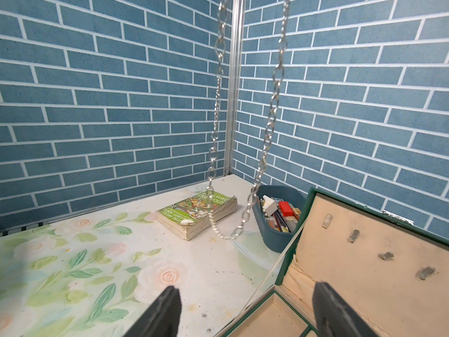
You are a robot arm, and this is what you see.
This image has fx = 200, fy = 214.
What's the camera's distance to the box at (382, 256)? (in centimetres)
Around 25.7 centimetres
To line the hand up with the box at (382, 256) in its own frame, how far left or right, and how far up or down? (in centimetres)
Right by 18.4 centimetres / down by 11.1 centimetres
